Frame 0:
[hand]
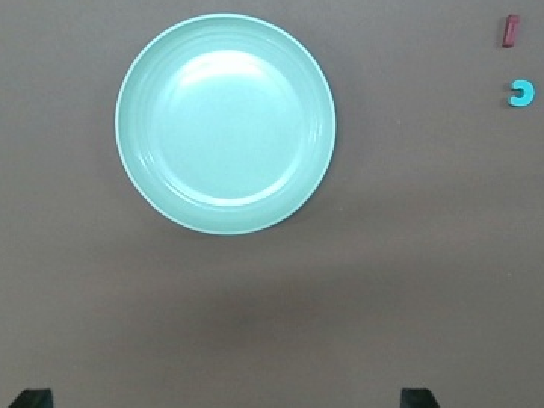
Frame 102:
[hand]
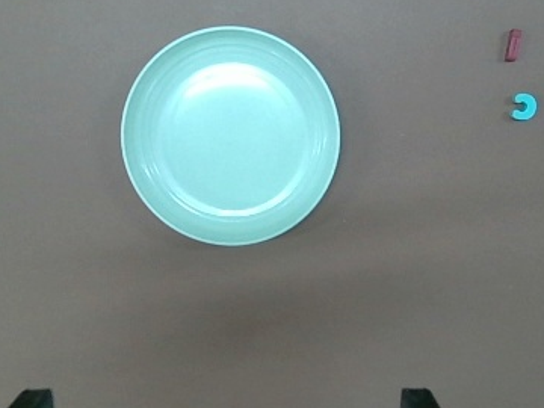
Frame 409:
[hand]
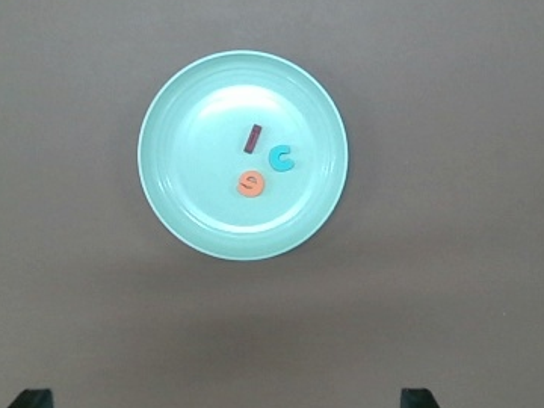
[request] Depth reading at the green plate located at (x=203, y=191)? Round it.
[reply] Approx. 57 centimetres
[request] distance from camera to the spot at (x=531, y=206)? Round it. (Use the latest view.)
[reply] Approx. 58 centimetres
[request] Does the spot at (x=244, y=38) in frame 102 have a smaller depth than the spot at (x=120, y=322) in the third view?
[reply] Yes
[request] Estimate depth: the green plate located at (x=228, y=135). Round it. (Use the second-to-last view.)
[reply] Approx. 54 centimetres
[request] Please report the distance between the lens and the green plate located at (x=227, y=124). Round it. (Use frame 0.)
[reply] Approx. 54 centimetres
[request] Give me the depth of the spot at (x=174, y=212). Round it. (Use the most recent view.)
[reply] Approx. 57 centimetres
